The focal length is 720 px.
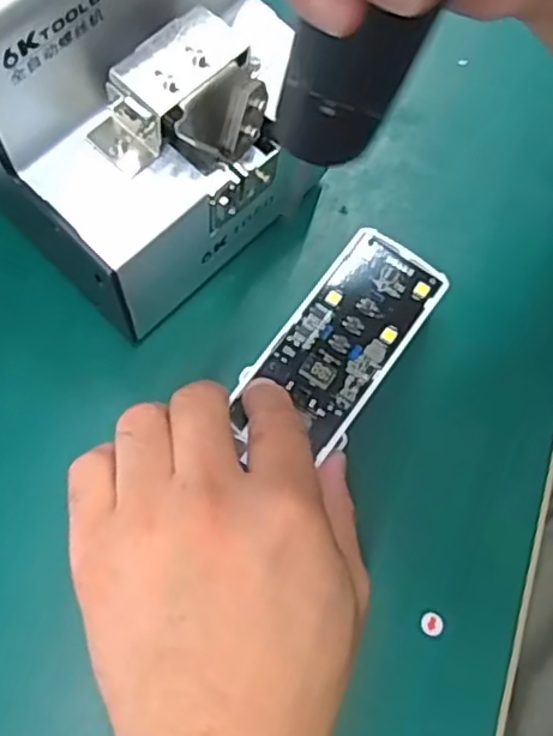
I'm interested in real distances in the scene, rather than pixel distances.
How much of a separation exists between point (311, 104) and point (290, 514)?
0.377 ft

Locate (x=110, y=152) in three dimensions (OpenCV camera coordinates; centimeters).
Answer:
(-6.1, -8.0, 25.5)

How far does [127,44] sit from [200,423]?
14.8 cm

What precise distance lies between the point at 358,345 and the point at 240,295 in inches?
2.33

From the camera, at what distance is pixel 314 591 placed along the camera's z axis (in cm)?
21.3

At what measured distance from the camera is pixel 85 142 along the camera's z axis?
0.833ft

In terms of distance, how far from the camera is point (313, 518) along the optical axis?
0.706 feet

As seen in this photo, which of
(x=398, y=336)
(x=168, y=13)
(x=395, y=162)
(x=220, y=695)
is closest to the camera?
(x=220, y=695)

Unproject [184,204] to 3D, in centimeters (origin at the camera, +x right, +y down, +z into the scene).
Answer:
(-3.4, -6.1, 25.7)

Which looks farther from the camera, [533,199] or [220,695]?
[533,199]

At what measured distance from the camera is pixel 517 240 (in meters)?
0.35

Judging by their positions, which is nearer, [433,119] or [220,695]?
[220,695]

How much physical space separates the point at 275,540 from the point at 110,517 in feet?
0.17

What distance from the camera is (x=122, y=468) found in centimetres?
22.9

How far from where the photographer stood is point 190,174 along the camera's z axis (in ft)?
0.84

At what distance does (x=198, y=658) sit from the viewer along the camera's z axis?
207 mm

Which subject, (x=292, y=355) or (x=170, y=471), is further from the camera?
(x=292, y=355)

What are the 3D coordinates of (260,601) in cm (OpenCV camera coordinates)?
(-0.5, 6.4, 20.9)

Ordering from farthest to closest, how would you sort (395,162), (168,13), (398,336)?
(395,162) → (398,336) → (168,13)

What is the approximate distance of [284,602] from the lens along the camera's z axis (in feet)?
0.69

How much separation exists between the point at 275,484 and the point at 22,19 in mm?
158

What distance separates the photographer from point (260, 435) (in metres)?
0.24
